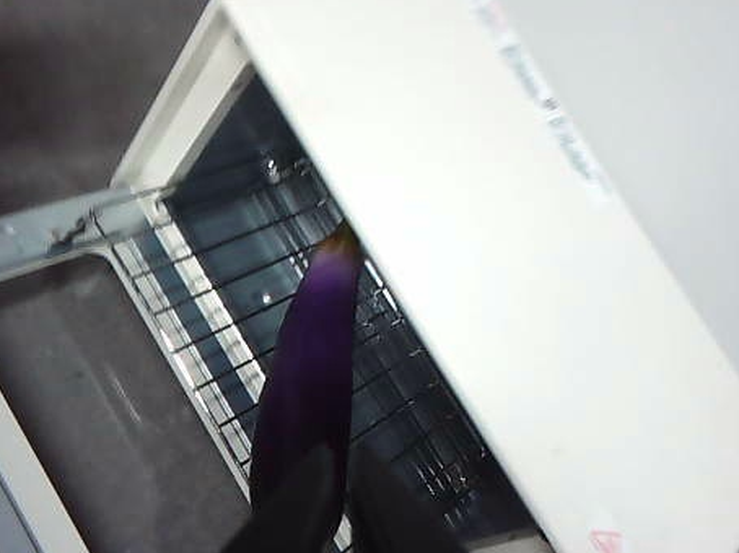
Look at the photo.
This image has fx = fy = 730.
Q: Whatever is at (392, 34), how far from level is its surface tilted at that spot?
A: 2 degrees
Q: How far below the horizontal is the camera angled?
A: 46 degrees
